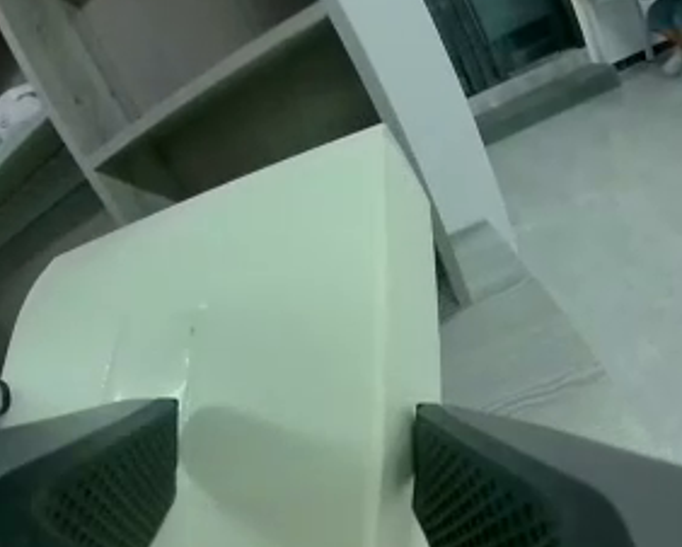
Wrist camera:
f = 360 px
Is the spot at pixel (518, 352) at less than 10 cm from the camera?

No.

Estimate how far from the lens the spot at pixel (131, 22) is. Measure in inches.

Approximately 12.3 in.

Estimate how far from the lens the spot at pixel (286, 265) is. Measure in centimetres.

Approximately 9.9 cm.

